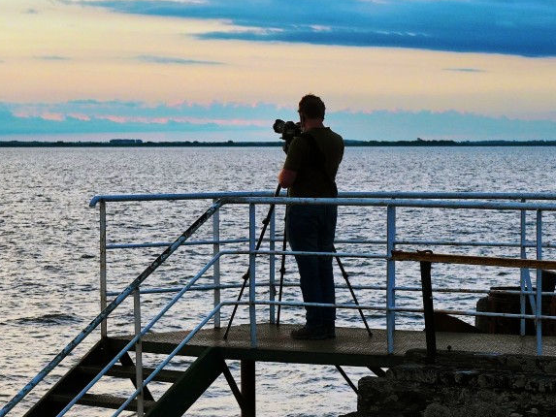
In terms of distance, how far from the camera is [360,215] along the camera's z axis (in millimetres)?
77509

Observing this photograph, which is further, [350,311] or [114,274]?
[114,274]

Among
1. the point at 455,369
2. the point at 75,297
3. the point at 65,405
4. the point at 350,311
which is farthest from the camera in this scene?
the point at 75,297

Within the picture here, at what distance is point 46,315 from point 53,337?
13.0 feet

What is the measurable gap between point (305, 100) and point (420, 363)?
254 cm

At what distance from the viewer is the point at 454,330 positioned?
10010 mm

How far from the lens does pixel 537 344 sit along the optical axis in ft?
28.2

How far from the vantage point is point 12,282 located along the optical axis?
4308 cm

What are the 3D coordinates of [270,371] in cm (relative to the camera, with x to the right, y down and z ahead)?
(-16, 331, 2684)

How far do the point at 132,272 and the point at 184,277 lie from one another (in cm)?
464

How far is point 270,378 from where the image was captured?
2622cm

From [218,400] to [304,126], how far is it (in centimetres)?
1569

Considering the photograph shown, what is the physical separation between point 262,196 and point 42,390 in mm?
16658

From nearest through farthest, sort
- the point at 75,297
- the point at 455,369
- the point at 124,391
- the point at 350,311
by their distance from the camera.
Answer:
the point at 455,369, the point at 124,391, the point at 350,311, the point at 75,297

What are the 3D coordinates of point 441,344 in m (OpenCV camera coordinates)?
(1.10, 0.91, 8.86)

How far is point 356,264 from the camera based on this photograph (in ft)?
148

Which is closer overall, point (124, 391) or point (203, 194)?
point (203, 194)

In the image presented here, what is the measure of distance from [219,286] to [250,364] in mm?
977

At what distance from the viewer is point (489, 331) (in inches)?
406

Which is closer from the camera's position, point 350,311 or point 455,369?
point 455,369

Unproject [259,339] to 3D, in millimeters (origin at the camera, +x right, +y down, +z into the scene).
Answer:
(-137, 979, 9894)

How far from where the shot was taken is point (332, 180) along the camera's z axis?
10.2 metres

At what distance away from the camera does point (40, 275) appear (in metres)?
45.5
